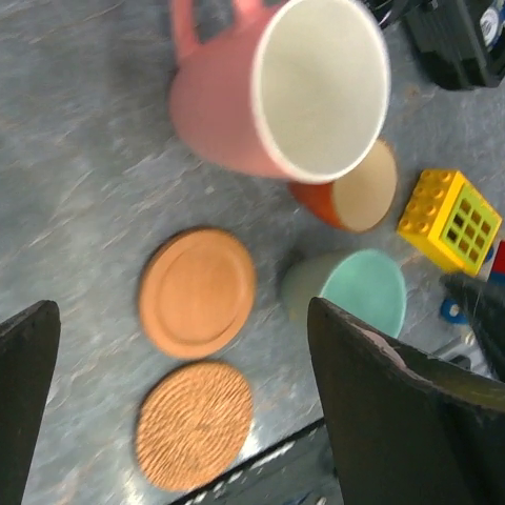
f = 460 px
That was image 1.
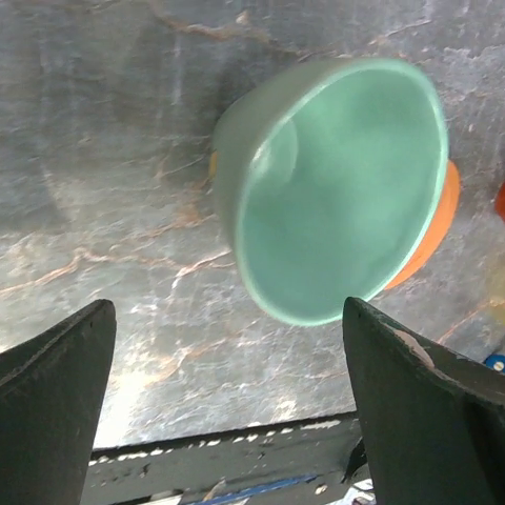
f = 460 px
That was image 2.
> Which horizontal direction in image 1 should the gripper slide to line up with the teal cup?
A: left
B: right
B
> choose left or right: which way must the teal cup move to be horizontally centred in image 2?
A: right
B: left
B
